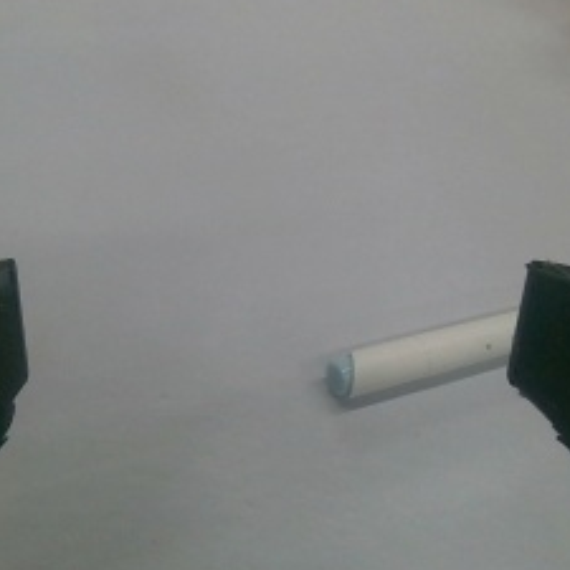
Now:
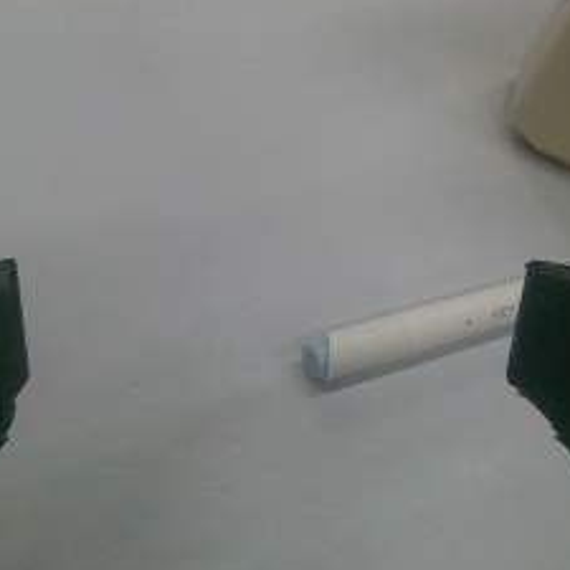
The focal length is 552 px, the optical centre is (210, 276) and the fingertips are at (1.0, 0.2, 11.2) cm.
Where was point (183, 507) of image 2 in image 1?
[207, 518]
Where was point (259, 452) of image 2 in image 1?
[283, 466]
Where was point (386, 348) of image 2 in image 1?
[409, 368]
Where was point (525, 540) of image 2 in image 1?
[541, 558]
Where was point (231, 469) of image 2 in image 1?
[254, 482]
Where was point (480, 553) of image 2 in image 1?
out of view
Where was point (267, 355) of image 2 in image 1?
[288, 371]
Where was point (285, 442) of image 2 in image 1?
[308, 457]
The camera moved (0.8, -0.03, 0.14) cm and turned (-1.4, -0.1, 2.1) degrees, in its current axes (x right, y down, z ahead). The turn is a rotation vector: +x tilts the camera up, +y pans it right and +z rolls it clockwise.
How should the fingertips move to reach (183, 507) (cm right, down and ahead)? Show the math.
Same point in image 1: (207, 518)
Lens distortion: small
Without the rotation = (207, 518) rotated by (1.4, 0.1, -2.1) degrees = (217, 502)
Shift in x = 217 - 183 = 34 px
Pixels from centre = 217 - 210 = 7 px
Depth = (focal length * move right - pixels from centre * move ahead) / shift = (552 * 0.8 - 7 * 0.14) / 34 = (441.6 - 0.98) / 34 = 440.62 / 34 = 13.0 cm
Right of the camera = (x - centre x) * depth / focal length = (183 - 210) * 13.0 / 552 = -0.6 cm
Down from the camera = (y - centre y) * depth / focal length = (507 - 276) * 13.0 / 552 = 5.4 cm
From the fingertips = (right, down, depth) - fingertips = (-0.6, 5.4, 13.0) - (1.0, 0.2, 11.2) = (-1.6, 5.2, 1.8) cm
Between the fingers? no
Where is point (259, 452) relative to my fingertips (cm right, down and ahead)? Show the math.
Same point in image 1: (283, 466)
Lens distortion: small
Without the rotation = (283, 466) rotated by (1.4, 0.1, -2.1) degrees = (290, 448)
Shift in x = 290 - 259 = 31 px
Pixels from centre = 290 - 210 = 80 px
Depth = (focal length * move right - pixels from centre * move ahead) / shift = (552 * 0.8 - 80 * 0.14) / 31 = (441.6 - 11.2) / 31 = 430.4 / 31 = 13.9 cm
Right of the camera = (x - centre x) * depth / focal length = (259 - 210) * 13.9 / 552 = 1.2 cm
Down from the camera = (y - centre y) * depth / focal length = (452 - 276) * 13.9 / 552 = 4.4 cm
From the fingertips = (right, down, depth) - fingertips = (1.2, 4.4, 13.9) - (1.0, 0.2, 11.2) = (0.2, 4.2, 2.7) cm
Between the fingers? no
